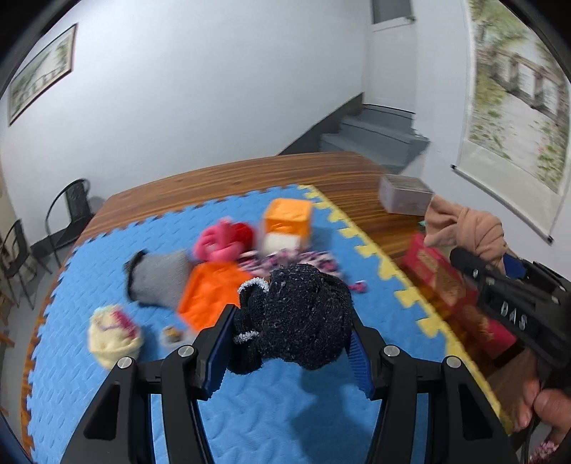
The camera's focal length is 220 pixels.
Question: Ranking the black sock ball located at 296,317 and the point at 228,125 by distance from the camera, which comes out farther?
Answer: The point at 228,125

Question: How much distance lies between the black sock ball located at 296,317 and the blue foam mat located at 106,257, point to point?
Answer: 39.8 cm

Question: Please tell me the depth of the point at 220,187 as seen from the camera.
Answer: 53.8 cm

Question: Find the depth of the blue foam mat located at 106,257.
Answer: 30.3 cm

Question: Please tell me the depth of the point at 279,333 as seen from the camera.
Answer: 9.2 cm

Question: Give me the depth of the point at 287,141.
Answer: 184.7 cm

